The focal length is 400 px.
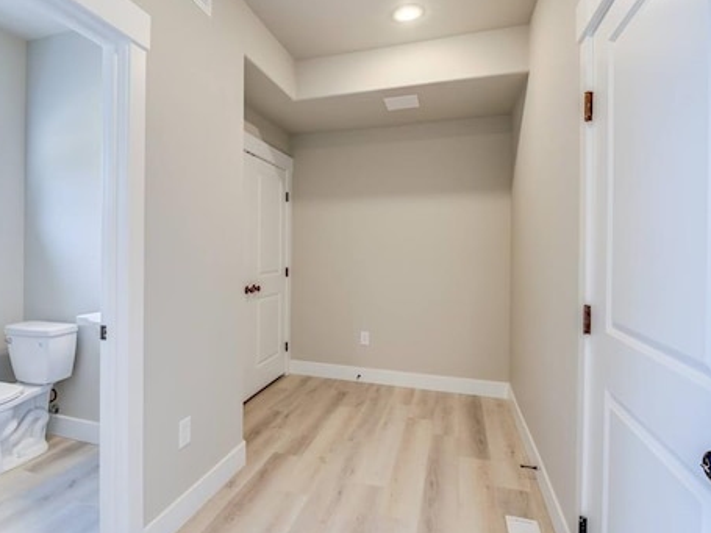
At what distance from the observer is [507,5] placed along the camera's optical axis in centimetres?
229

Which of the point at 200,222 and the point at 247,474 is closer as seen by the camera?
the point at 200,222

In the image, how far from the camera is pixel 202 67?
5.84 ft

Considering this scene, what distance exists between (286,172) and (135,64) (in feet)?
7.62

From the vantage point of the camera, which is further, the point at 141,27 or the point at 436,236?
the point at 436,236

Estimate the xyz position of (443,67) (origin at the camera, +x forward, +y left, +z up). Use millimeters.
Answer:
(2634, -552, 1296)

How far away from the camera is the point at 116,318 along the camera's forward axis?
54.9 inches

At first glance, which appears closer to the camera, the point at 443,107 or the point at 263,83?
the point at 263,83

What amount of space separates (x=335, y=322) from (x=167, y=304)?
2290 mm

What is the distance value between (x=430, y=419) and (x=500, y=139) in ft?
7.39

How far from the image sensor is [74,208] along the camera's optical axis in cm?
240

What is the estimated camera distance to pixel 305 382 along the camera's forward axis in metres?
3.67

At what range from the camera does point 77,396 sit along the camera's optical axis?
2434 millimetres

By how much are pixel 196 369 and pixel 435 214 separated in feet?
7.95

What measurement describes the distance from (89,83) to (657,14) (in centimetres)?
282

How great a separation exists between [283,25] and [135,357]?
208 centimetres

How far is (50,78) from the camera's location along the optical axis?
242 cm

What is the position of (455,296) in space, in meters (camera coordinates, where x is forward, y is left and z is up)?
(3.56, -0.83, -0.24)

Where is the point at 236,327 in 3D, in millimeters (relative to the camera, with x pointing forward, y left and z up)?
(2173, 664, -331)

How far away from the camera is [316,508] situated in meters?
1.89

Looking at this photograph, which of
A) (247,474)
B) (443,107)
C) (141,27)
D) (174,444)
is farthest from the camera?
(443,107)

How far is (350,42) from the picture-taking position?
2.62m

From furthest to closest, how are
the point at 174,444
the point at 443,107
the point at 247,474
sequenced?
1. the point at 443,107
2. the point at 247,474
3. the point at 174,444
